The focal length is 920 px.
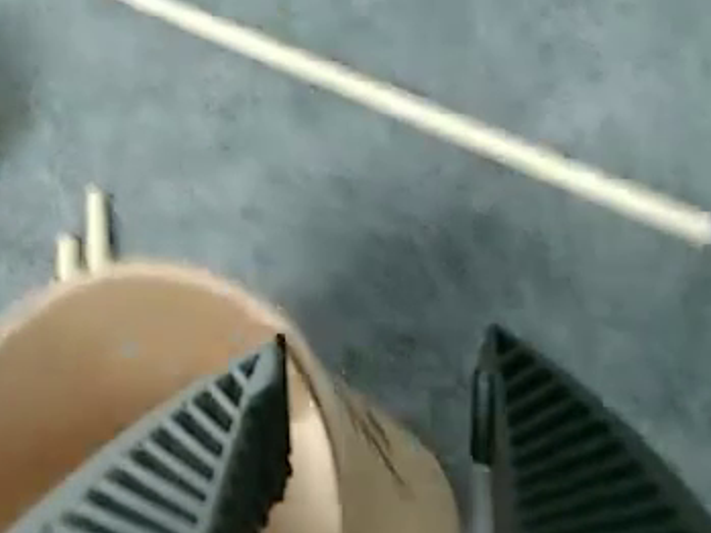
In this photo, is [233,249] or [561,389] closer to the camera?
[561,389]

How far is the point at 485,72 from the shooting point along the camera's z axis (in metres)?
0.221

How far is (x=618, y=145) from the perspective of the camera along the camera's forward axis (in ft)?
0.680

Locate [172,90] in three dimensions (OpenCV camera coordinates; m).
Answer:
(-0.050, -0.048, 0.249)

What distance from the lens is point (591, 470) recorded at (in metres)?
0.100

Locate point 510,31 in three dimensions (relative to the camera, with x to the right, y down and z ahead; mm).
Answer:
(38, -57, 221)

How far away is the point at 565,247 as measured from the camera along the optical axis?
20.5 centimetres

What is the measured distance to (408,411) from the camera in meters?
0.209

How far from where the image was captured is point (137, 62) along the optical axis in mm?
256

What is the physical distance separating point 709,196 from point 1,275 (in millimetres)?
184

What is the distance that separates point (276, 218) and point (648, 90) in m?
0.094

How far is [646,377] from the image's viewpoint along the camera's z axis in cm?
19.5

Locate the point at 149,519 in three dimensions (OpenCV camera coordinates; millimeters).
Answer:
(-20, 25, 93)

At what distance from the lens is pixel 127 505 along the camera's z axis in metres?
0.094

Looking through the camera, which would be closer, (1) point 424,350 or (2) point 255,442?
(2) point 255,442

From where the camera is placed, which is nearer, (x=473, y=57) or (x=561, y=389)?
(x=561, y=389)

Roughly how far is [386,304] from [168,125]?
80 mm

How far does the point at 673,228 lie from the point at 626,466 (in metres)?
0.110

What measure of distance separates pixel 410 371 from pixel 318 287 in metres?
0.030

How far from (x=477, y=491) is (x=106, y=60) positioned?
15.6 centimetres

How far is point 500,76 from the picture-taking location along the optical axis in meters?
0.219
